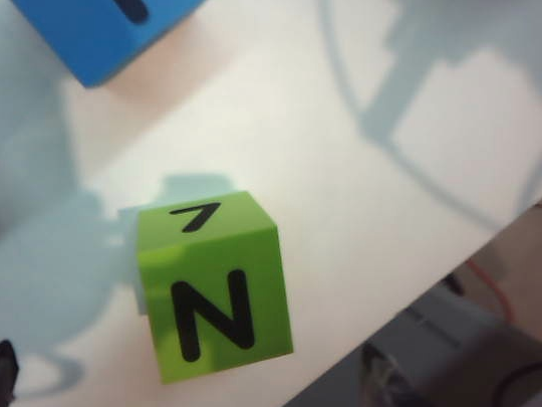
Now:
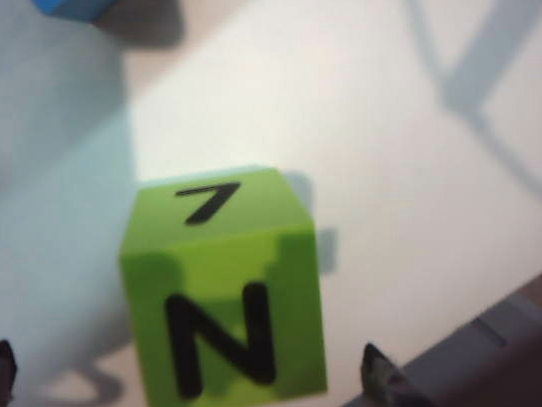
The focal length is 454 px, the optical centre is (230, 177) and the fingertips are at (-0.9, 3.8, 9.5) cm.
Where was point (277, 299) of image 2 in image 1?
[253, 282]
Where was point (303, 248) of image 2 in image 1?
[270, 243]
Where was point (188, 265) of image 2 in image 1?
[187, 259]
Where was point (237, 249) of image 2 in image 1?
[223, 246]
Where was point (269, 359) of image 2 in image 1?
[249, 328]
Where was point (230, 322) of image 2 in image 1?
[219, 300]
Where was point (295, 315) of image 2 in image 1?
[267, 293]
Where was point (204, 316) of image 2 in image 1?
[200, 296]
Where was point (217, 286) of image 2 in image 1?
[209, 273]
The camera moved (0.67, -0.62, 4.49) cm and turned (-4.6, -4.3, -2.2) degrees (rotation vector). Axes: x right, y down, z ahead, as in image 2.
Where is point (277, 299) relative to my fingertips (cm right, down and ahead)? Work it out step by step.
In image 1: (253, 282)
Lens distortion: small
Without the rotation = (253, 282) rotated by (4.6, 4.3, 2.2) degrees = (283, 246)
Shift in y = 246 − 299 = -53 px
Pixels from centre = 246 − 177 = 69 px
Depth = (focal length × move down − pixels from centre × move ahead) ÷ shift = (454 × (-0.62) − 69 × 4.49) ÷ (-53) = (-281.48 − 309.81) ÷ (-53) = -591.29 ÷ (-53) = 11.2 cm
Right of the camera = (x − centre x) × depth ÷ focal length = (277 − 230) × 11.2 ÷ 454 = 1.2 cm
Down from the camera = (y − centre y) × depth ÷ focal length = (299 − 177) × 11.2 ÷ 454 = 3.0 cm
From the fingertips = (right, down, depth) − fingertips = (1.2, 3.0, 11.2) − (-0.9, 3.8, 9.5) = (2.1, -0.8, 1.7) cm
If I closed now, would that point be between the fingertips? no
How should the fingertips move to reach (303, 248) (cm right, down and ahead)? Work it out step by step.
In image 1: (270, 243)
Lens distortion: small
Without the rotation = (270, 243) rotated by (4.6, 4.3, 2.2) degrees = (302, 209)
Shift in y = 209 − 248 = -39 px
Pixels from centre = 209 − 177 = 32 px
Depth = (focal length × move down − pixels from centre × move ahead) ÷ shift = (454 × (-0.62) − 32 × 4.49) ÷ (-39) = (-281.48 − 143.68) ÷ (-39) = -425.16 ÷ (-39) = 10.9 cm
Right of the camera = (x − centre x) × depth ÷ focal length = (303 − 230) × 10.9 ÷ 454 = 1.8 cm
Down from the camera = (y − centre y) × depth ÷ focal length = (248 − 177) × 10.9 ÷ 454 = 1.7 cm
From the fingertips = (right, down, depth) − fingertips = (1.8, 1.7, 10.9) − (-0.9, 3.8, 9.5) = (2.7, -2.1, 1.4) cm
If I closed now, would that point be between the fingertips? no
